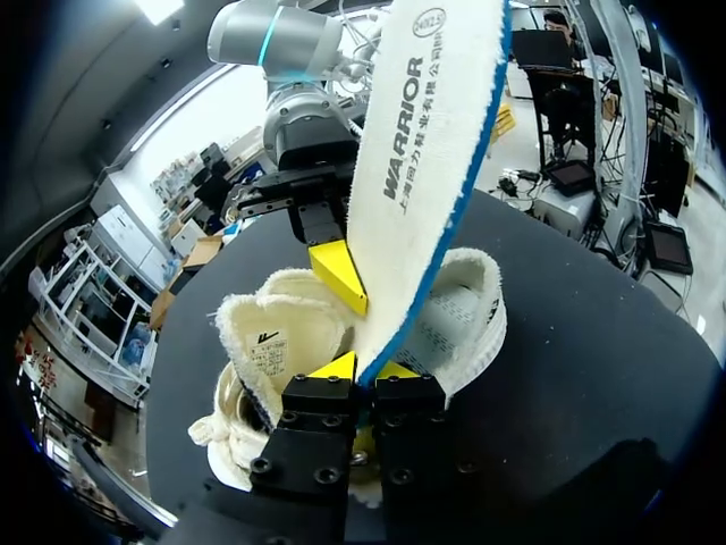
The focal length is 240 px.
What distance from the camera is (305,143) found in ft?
0.525

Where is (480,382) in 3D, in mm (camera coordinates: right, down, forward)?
(75, 75, 130)

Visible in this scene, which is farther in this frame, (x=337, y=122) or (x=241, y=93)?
(x=241, y=93)

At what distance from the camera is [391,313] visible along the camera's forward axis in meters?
0.090

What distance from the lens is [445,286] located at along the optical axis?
0.167 m

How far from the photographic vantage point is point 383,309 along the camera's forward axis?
0.317ft

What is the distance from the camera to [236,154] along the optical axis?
3.608 m

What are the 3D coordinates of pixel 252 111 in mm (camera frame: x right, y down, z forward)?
(-2071, -2831, 3370)

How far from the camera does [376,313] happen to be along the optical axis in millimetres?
104

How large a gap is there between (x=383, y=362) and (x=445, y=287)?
0.318ft

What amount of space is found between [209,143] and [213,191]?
1593mm

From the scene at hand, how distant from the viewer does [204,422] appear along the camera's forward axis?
95 mm

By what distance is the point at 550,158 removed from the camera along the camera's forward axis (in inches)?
48.99

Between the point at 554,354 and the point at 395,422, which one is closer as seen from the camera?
the point at 395,422

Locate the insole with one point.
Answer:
[424, 149]

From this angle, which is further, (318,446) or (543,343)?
(543,343)

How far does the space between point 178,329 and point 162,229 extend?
4.536 m

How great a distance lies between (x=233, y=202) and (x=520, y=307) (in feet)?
4.953
